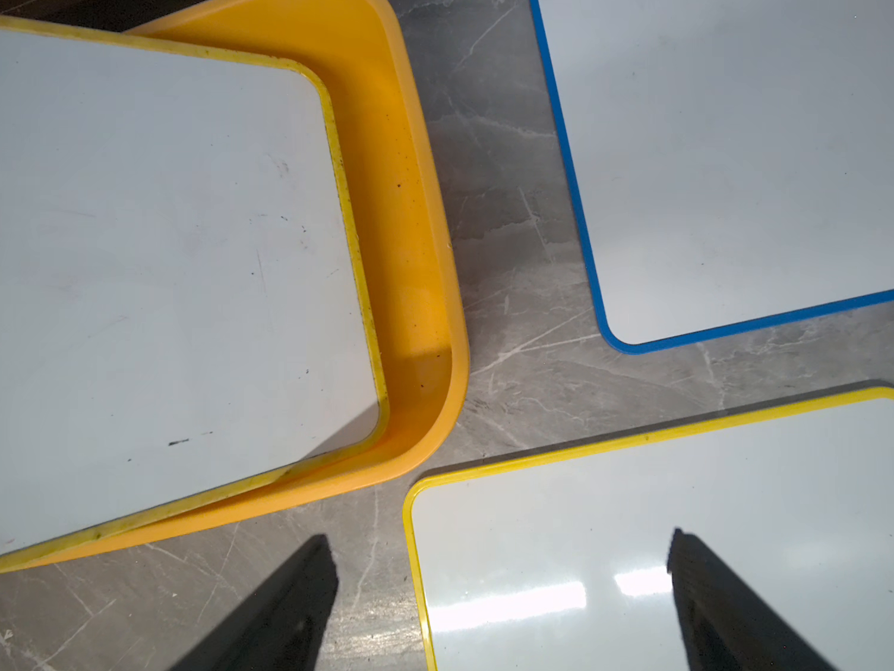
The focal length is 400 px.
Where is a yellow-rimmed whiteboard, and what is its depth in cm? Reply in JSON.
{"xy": [164, 358], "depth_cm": 16.7}
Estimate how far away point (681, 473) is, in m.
0.234
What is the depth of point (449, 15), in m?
0.274
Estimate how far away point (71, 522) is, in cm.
14.4
